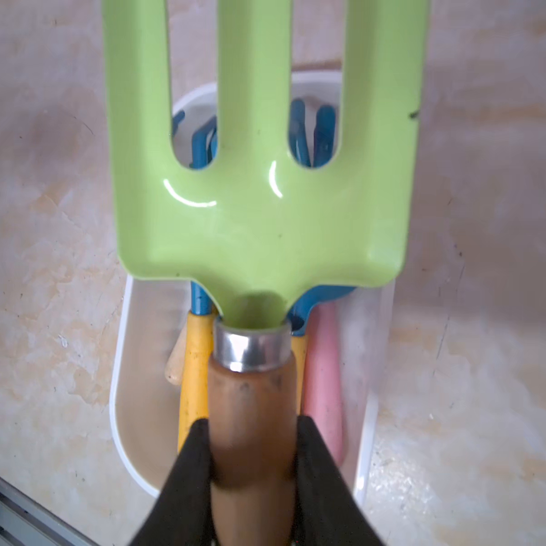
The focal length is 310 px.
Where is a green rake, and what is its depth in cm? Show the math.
Pixel: (259, 213)
Endpoints: (111, 164), (414, 164)
Size in the image = 414 - 111 = 303 px
Physical size ~ 7.1 cm
Distance from the camera = focal length * physical size / size in the image = 310 * 7.1 / 303 = 7.3 cm
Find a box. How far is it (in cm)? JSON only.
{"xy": [117, 416], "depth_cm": 20.4}
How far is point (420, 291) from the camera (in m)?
0.202
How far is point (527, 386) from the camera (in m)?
0.178
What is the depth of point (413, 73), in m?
0.065
